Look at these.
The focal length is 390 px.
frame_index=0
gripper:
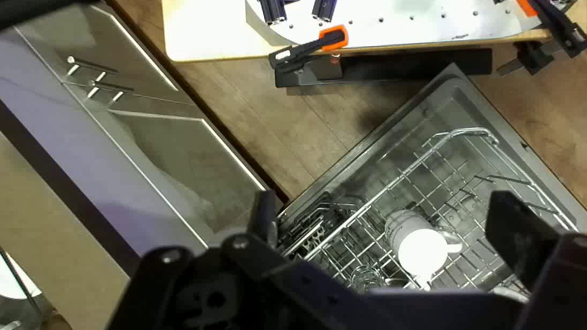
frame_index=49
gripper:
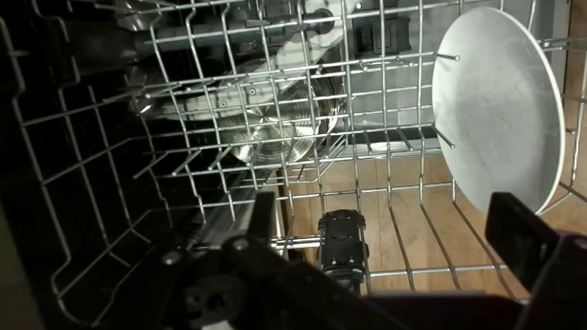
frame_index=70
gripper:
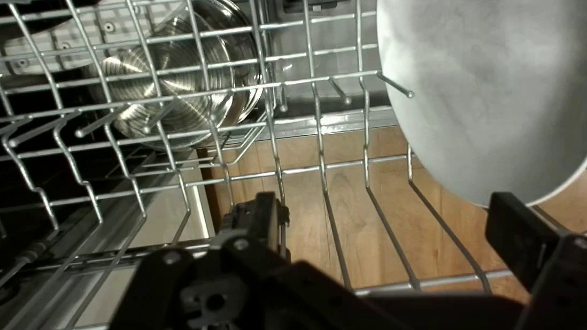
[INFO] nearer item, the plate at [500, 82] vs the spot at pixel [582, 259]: spot at pixel [582, 259]
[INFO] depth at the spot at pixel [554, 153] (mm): 183
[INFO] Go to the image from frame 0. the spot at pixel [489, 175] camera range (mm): 1055
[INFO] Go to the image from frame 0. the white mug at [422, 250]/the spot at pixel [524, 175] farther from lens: spot at pixel [524, 175]
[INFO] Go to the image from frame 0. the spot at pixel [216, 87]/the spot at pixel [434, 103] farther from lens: spot at pixel [216, 87]
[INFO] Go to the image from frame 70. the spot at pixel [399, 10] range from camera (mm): 286
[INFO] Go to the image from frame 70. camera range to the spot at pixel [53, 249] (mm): 353
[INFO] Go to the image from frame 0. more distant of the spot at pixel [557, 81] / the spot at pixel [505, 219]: spot at pixel [557, 81]
